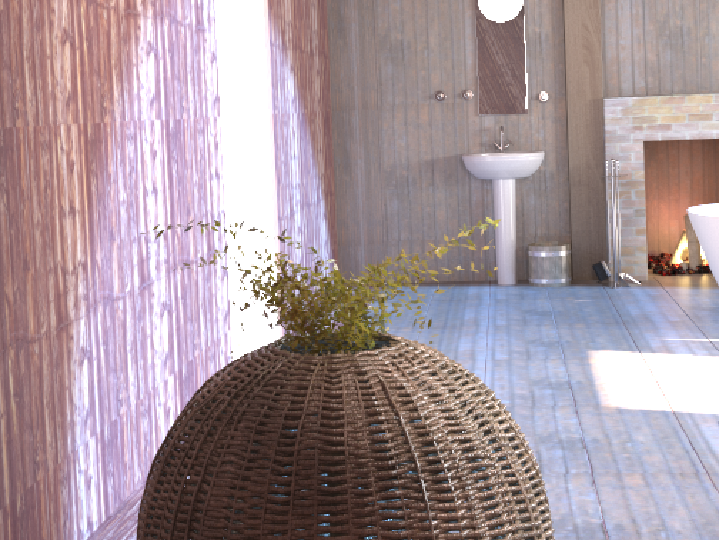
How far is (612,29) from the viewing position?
899 cm

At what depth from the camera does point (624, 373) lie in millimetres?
6029

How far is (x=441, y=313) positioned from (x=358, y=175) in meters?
1.76

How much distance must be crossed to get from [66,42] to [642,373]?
130 inches

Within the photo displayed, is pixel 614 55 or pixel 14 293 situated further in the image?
pixel 614 55

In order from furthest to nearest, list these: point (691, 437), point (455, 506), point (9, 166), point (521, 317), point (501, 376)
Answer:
point (521, 317), point (501, 376), point (691, 437), point (9, 166), point (455, 506)

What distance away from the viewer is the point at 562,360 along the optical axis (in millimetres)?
6381

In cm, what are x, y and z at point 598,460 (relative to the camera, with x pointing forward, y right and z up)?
(462, 86, -68)

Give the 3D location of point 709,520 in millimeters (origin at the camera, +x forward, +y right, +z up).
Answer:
(3932, 1068, -761)

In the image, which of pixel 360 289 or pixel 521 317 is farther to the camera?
pixel 521 317

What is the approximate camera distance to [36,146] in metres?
3.64

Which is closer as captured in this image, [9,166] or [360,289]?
[360,289]

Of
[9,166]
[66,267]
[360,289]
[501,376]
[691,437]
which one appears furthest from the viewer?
[501,376]

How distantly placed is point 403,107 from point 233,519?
6855 millimetres

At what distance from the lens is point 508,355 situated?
658 cm

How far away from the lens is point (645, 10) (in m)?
8.95

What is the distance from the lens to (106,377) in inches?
166

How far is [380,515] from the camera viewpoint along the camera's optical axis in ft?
8.45

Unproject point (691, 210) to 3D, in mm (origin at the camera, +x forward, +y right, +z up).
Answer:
(7048, 1845, 331)

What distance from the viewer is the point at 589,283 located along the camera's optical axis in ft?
29.4

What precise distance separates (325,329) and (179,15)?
8.84 ft

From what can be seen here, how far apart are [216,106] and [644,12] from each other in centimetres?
430

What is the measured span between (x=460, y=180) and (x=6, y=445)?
619 cm
